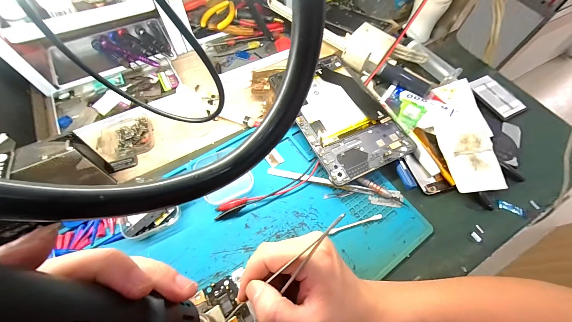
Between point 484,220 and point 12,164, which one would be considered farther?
point 484,220

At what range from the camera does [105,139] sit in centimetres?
34.4

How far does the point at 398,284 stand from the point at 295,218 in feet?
0.412

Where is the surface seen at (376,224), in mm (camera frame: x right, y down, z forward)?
(109, 76, 301)

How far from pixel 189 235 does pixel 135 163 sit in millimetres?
129

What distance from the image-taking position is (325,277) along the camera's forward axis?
187 mm

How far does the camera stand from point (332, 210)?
30.8 centimetres

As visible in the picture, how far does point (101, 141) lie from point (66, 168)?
0.289 feet

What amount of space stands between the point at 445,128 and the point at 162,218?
0.375 meters

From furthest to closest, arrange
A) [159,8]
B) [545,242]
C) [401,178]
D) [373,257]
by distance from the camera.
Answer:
[545,242] > [159,8] > [401,178] > [373,257]

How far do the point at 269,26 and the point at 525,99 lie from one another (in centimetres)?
43.9

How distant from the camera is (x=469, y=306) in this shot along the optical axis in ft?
0.734

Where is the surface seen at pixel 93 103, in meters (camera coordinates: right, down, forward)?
(-0.286, -0.085, 0.370)

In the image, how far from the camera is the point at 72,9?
317mm

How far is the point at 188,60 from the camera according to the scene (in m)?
0.431

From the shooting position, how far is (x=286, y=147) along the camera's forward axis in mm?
347

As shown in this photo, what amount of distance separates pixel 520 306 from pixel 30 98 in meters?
0.610

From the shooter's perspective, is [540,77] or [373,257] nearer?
[373,257]

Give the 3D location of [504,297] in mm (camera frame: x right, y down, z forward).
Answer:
(197, 123, 224)

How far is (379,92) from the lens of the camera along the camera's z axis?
1.266 ft

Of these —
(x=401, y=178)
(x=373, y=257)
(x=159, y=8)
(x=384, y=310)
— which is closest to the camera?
(x=384, y=310)

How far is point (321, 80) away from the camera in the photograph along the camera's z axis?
0.388m

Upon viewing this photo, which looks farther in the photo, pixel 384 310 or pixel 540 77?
pixel 540 77
